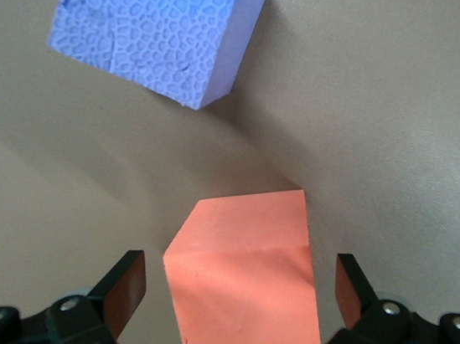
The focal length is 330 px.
Query: If this photo were printed on thin paper and held up to a light, would the purple block at (x=161, y=15) look to the left or right of the orange block at (x=237, y=260) when seen from the front?
Result: left
Query: Turned a quarter turn clockwise, would the purple block at (x=161, y=15) sit above the orange block at (x=237, y=260) in the picture?
Result: yes
